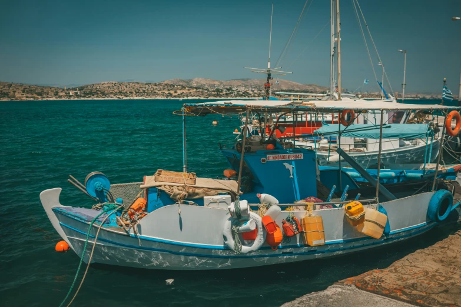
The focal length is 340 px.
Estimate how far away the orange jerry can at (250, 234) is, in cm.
733.2
